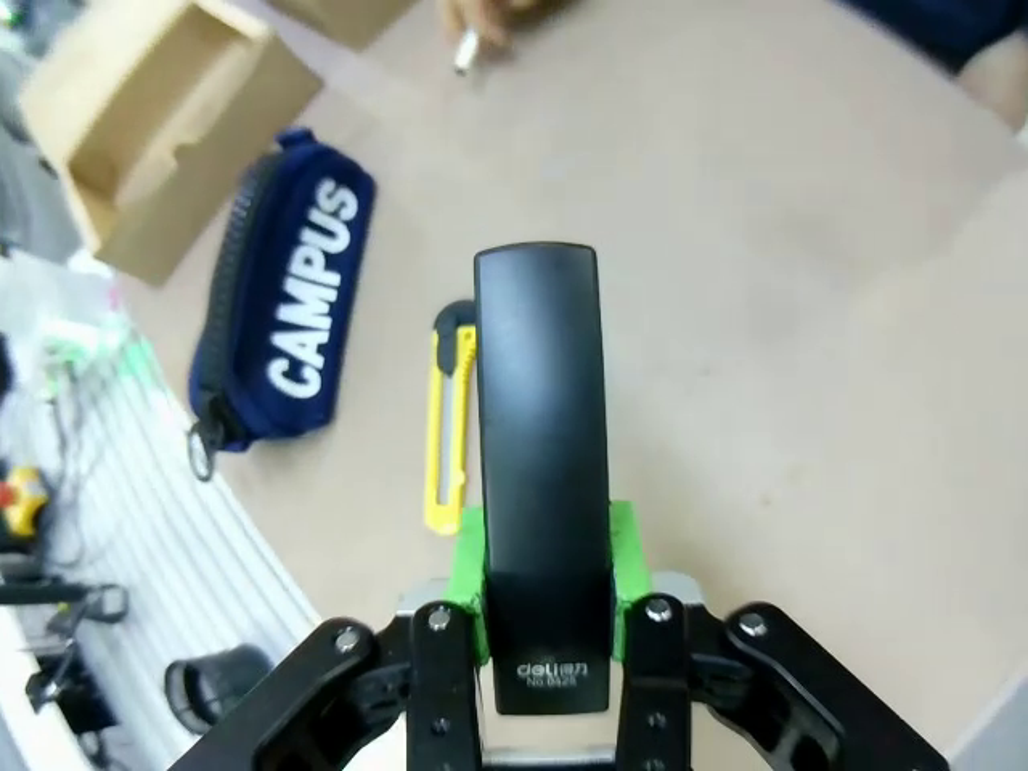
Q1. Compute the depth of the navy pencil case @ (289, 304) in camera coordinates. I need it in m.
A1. 0.369 m from the camera.

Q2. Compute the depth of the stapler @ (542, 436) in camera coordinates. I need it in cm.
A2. I'd say 12.3 cm.

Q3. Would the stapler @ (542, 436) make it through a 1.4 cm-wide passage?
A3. no

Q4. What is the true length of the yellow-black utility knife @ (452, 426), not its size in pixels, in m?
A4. Roughly 0.146 m.

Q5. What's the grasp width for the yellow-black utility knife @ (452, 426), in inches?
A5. It measures about 1.0 in.

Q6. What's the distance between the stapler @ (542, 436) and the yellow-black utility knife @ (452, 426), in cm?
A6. About 24.8 cm apart.

